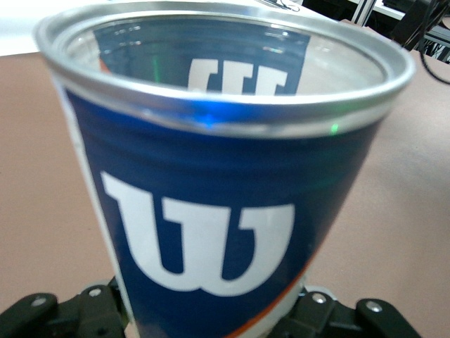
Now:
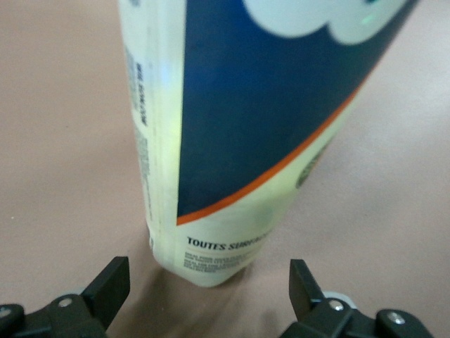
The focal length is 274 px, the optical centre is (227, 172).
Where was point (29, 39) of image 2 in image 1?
[55, 132]
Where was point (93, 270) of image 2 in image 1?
out of view
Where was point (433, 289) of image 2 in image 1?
out of view
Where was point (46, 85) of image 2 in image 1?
[69, 183]
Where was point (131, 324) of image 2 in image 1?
out of view
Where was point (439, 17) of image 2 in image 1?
[427, 90]
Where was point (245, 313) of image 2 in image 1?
out of view
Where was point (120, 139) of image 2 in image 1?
hidden
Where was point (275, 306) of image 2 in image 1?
out of view
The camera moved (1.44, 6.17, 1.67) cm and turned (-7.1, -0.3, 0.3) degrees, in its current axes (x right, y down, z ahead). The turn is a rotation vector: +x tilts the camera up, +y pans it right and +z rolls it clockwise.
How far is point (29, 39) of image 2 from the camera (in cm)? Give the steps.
Same point in image 1: (55, 132)
Lens distortion: small
Without the rotation = (55, 132) rotated by (7.1, 0.3, -0.3) degrees = (52, 98)
Parallax in y = 98 − 39 = 59 px
Pixels from centre = 98 − 172 = -74 px
Depth = (focal length × move down − pixels from centre × move ahead) ÷ parallax = (274 × 6.17 − (-74) × 1.67) ÷ 59 = (1690.58 − (-123.58)) ÷ 59 = 1814.16 ÷ 59 = 30.7 cm
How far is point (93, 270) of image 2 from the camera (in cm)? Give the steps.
Same point in image 1: out of view, so can't triangulate
Estimated depth ≈ 16.6 cm
